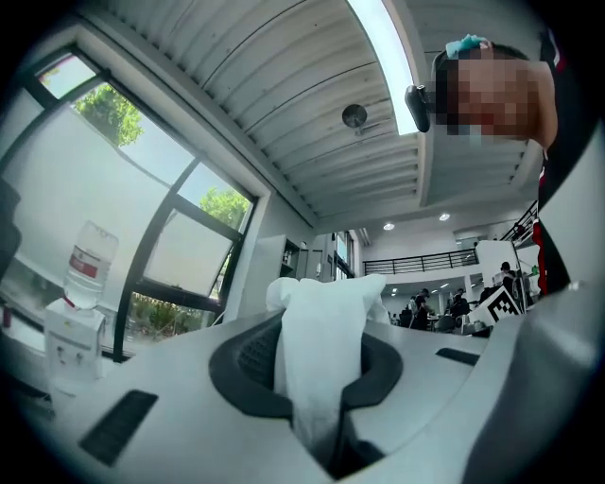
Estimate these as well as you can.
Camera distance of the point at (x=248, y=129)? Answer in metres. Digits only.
1.45
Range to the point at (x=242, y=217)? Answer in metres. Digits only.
1.93
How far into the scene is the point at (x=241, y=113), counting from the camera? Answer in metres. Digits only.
1.26
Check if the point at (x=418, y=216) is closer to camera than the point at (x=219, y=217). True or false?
False
